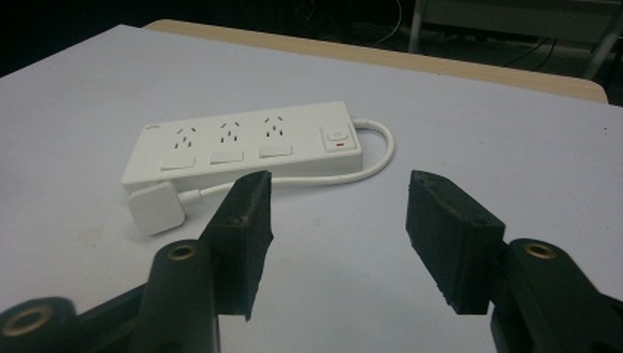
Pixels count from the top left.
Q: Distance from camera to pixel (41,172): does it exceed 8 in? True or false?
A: true
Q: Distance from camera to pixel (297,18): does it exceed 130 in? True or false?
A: false
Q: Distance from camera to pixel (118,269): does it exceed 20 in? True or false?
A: false
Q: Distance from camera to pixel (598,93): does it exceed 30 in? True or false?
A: false
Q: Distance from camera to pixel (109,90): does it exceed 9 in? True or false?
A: true
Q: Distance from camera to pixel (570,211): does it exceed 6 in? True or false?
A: true
